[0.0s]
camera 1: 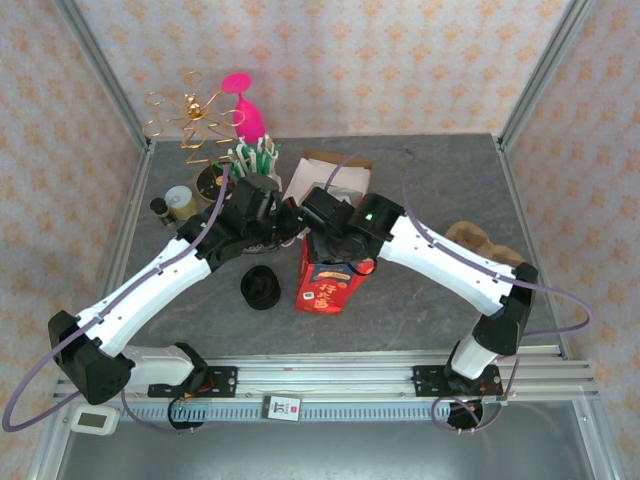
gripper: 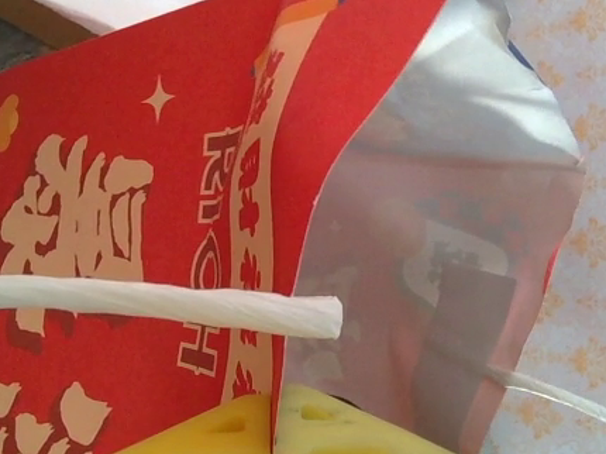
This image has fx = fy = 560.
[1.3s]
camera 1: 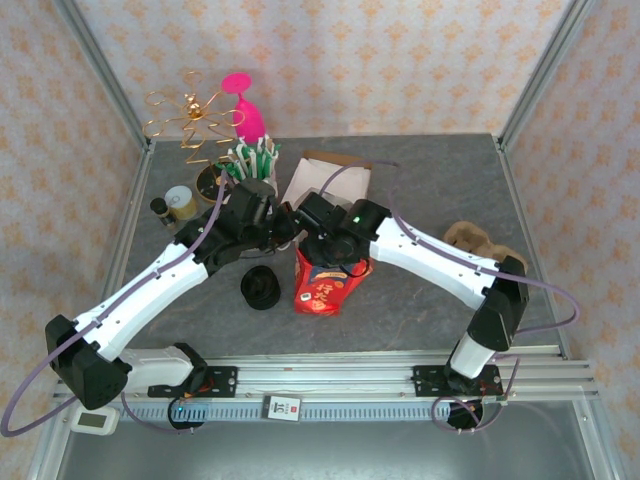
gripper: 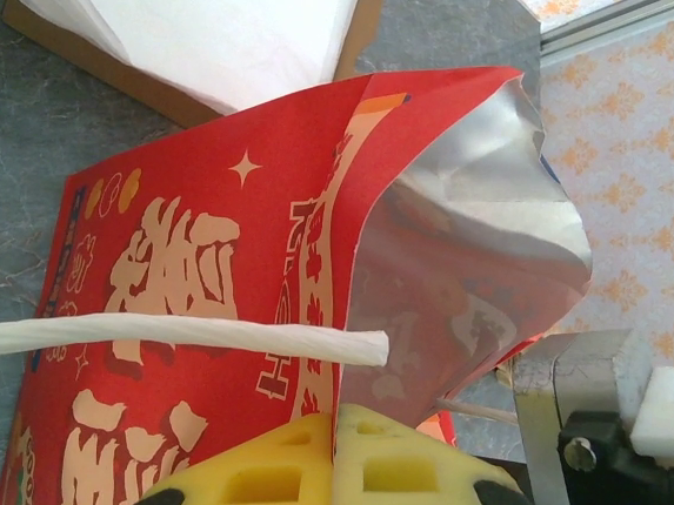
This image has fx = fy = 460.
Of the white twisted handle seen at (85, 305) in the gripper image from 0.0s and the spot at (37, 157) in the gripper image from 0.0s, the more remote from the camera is the spot at (37, 157) in the gripper image from 0.0s.
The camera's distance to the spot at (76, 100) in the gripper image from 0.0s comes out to 169 millimeters.
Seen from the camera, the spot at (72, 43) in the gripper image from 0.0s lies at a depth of 303 millimeters.
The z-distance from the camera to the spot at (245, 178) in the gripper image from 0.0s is 103 millimeters.
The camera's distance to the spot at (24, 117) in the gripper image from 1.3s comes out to 261 millimeters.
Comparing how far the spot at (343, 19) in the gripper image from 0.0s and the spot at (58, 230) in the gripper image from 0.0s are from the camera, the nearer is the spot at (343, 19) in the gripper image from 0.0s.
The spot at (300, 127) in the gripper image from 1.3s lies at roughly 133 millimeters from the camera.
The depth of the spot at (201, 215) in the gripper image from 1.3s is 156 millimeters.
